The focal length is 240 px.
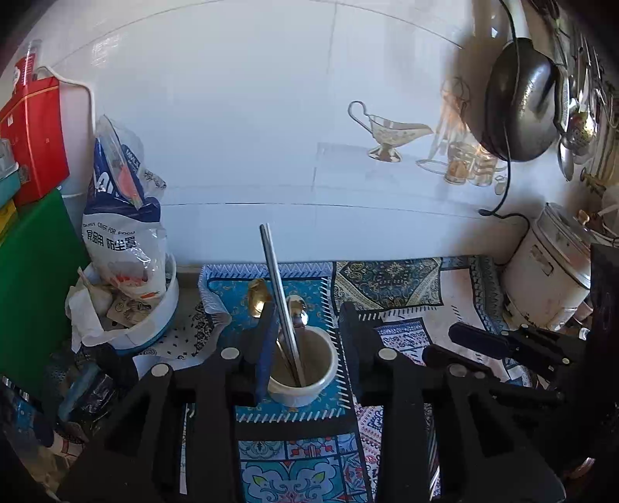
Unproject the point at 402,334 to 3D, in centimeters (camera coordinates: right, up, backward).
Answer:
(16.7, -15.2, -38.6)

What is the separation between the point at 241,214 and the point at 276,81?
19.9 cm

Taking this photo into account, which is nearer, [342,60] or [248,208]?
[342,60]

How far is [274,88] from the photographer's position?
24.0cm

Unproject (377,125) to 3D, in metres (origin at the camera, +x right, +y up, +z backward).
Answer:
(0.092, 0.168, -0.283)

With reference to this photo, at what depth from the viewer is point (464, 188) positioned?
35.8cm

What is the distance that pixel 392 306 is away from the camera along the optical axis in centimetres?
43.5

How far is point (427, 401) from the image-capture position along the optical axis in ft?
0.204

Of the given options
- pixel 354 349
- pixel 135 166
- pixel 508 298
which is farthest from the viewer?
pixel 508 298

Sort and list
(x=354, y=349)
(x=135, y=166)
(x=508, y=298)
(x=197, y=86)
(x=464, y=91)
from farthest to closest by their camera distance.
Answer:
(x=508, y=298) → (x=464, y=91) → (x=197, y=86) → (x=135, y=166) → (x=354, y=349)

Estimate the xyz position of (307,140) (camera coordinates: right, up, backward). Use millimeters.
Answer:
(-3, 143, -289)

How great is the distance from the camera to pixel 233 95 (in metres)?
0.237

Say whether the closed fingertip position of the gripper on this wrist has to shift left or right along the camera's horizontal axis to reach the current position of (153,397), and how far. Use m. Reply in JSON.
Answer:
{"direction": "left", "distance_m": 0.049}

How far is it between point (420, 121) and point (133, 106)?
40.5cm

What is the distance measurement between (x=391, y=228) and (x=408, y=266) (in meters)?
0.098

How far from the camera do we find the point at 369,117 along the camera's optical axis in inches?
10.81

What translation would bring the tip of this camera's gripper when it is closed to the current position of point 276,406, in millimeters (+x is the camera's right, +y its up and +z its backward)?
(-46, -181, -142)

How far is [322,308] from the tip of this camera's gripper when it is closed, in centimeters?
29.8

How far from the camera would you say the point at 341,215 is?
0.372 m

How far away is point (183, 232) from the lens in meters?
0.353

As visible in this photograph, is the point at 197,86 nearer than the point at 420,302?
Yes

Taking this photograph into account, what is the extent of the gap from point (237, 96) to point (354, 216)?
25.1cm

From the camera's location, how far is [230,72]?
21.7 cm

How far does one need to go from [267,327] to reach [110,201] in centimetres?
22.6

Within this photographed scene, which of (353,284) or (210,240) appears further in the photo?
(353,284)

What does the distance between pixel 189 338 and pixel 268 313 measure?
28.4 centimetres

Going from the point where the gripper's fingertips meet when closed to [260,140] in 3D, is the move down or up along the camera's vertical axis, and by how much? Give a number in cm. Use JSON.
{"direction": "up", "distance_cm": 17.6}
